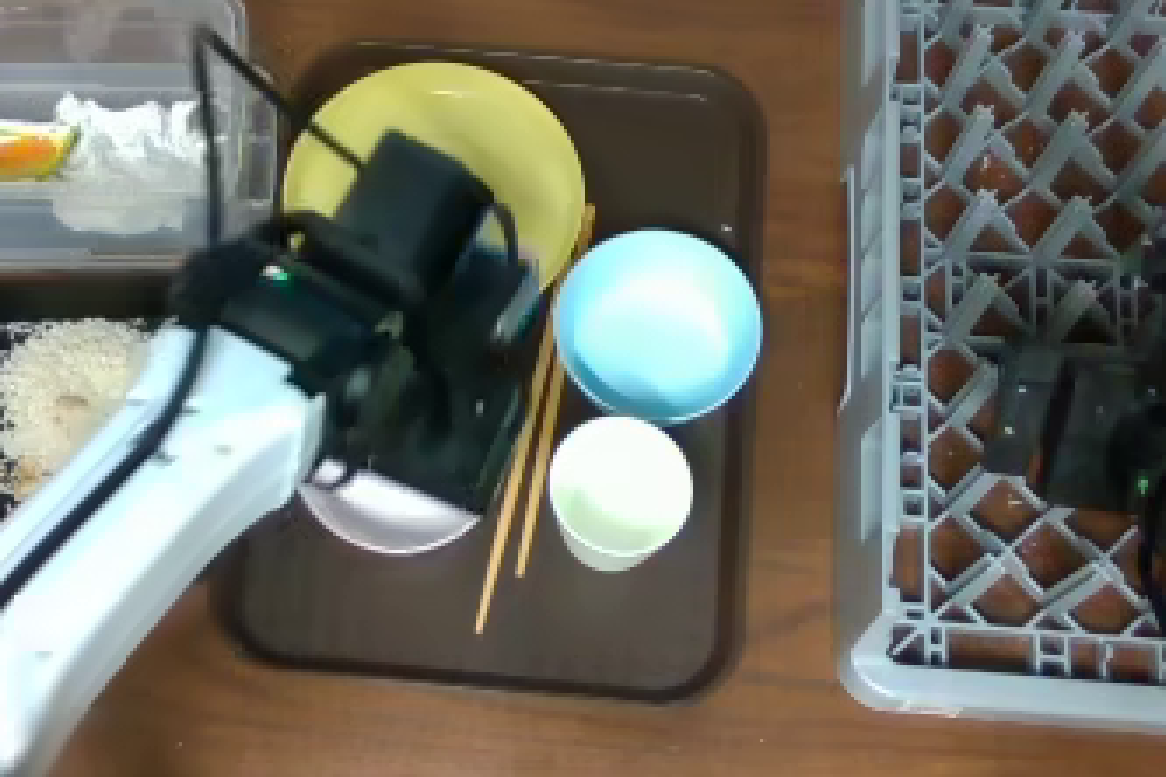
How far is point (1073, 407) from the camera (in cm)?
68.5
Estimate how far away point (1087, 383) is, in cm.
68.0
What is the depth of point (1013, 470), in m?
0.728
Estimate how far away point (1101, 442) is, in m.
0.691
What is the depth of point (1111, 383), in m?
0.679
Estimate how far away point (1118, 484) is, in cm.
67.8
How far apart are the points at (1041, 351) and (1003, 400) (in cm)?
2.7
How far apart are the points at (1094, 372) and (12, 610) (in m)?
0.458
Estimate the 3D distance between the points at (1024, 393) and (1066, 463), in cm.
3.5
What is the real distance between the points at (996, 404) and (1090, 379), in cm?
4.5
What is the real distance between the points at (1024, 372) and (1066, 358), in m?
0.018
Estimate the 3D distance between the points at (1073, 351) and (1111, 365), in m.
0.017
